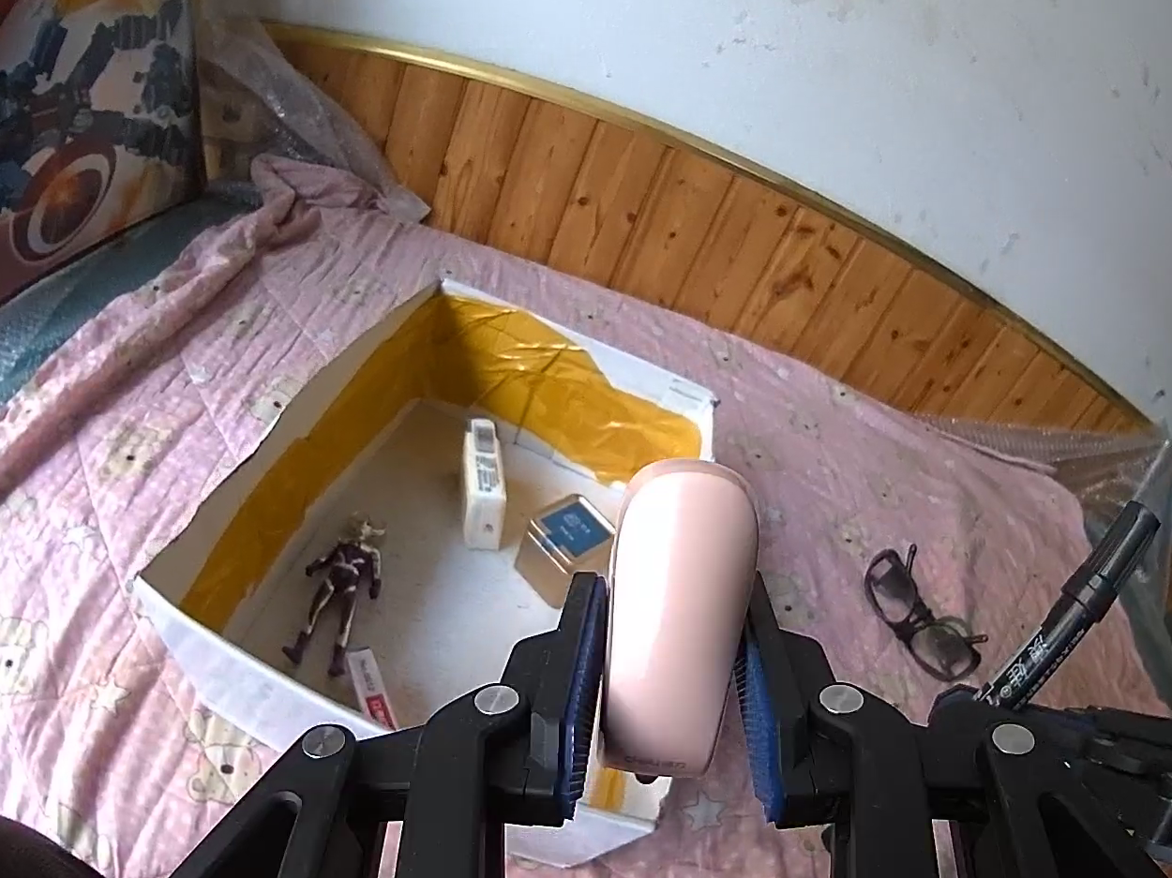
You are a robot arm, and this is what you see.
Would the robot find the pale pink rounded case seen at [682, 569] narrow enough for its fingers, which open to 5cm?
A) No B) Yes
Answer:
B
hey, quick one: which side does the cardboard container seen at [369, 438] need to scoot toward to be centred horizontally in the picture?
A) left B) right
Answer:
B
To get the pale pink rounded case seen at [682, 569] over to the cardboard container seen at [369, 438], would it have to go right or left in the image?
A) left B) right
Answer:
A
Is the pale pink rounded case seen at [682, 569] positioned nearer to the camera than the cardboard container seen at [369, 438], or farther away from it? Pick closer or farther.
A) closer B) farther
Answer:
A
